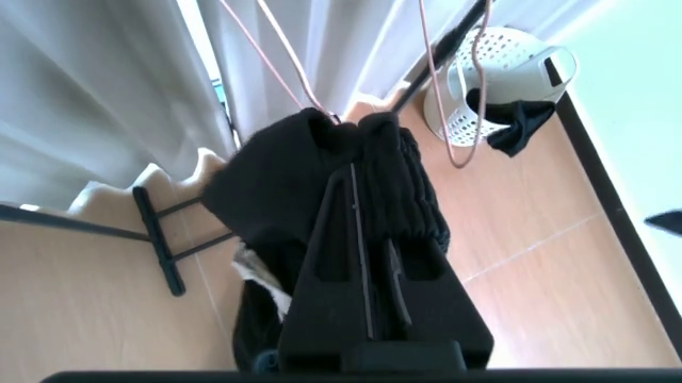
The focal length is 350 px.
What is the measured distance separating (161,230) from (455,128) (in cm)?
111.8

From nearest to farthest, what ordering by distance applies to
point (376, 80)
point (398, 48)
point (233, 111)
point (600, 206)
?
1. point (233, 111)
2. point (398, 48)
3. point (376, 80)
4. point (600, 206)

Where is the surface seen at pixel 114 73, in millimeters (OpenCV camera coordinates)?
(-411, -213, 641)

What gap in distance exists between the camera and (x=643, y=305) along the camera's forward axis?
1.447m

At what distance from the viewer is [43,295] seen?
1119 mm

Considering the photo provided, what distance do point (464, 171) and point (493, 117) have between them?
0.978 feet

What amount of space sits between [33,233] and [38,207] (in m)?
0.086

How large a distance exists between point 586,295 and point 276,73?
1485 mm

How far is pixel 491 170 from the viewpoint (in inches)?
58.20

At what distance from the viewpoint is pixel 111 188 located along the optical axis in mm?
1208

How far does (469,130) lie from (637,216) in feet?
2.788

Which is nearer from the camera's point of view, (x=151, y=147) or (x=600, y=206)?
(x=151, y=147)

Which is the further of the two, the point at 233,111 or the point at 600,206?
the point at 600,206

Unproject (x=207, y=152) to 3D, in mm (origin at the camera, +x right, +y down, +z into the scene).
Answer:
(-473, -134, 1269)

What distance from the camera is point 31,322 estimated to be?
1096 mm

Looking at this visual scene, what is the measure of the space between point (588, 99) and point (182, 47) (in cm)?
157.4

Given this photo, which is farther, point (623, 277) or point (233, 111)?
point (623, 277)

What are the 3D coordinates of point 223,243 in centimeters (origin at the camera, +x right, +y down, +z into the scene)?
(-40.5, 19.0, 123.7)

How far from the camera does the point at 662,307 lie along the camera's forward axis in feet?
4.712

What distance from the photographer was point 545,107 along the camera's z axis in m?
1.175

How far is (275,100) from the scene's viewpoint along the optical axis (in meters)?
1.080

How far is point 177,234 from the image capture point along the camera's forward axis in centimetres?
121.6

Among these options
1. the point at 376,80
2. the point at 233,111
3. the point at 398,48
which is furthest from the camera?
the point at 376,80
